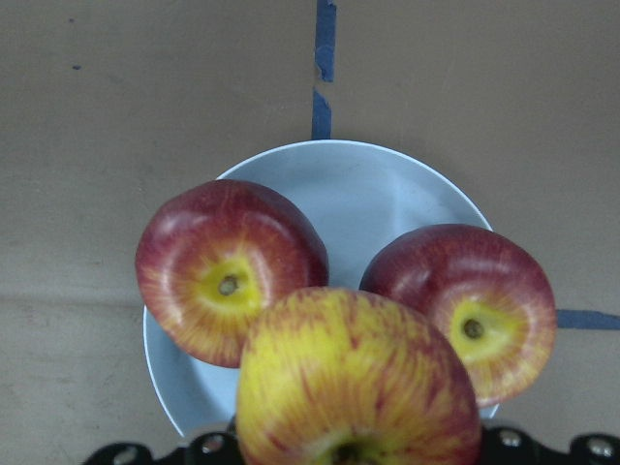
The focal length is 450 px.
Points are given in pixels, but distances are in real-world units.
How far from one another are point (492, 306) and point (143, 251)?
0.439ft

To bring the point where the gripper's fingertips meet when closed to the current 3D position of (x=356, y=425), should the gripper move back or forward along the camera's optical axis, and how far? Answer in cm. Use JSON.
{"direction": "back", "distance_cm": 5.2}

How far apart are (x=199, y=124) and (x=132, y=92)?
0.038m

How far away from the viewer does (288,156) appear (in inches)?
8.63

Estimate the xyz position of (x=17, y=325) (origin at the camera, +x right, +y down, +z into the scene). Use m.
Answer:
(-0.160, 0.050, 0.244)

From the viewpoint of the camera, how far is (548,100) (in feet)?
0.774

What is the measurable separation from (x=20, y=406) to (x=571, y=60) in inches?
13.81

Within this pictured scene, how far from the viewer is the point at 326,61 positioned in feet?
0.766

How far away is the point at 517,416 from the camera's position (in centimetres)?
24.9

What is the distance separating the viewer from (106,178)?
238 millimetres

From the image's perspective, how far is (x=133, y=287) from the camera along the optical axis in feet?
0.796

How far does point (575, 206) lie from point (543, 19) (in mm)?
99

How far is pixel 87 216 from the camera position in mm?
239

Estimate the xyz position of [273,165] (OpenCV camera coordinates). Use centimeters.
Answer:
(-1.8, -3.4, 22.0)

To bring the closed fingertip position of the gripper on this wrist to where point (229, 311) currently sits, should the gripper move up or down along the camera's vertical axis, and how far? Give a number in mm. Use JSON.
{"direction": "up", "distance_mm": 29}

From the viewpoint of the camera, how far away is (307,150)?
22.0 cm

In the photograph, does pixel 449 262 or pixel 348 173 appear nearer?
pixel 449 262

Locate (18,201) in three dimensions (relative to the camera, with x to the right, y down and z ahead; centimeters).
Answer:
(-15.6, -1.7, 23.8)

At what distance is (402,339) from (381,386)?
13 millimetres

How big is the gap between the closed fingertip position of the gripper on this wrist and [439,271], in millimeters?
57

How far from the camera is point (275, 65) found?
0.766 feet

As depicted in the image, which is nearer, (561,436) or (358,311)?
(358,311)

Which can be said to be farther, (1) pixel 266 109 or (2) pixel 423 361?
(1) pixel 266 109

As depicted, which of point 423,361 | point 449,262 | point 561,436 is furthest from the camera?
point 561,436

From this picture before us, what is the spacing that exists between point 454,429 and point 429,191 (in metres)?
0.138

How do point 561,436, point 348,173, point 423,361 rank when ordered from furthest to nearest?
point 561,436 > point 348,173 > point 423,361

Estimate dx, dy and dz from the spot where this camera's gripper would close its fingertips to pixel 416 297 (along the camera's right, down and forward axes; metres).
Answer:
(0.028, -0.033, 0.011)
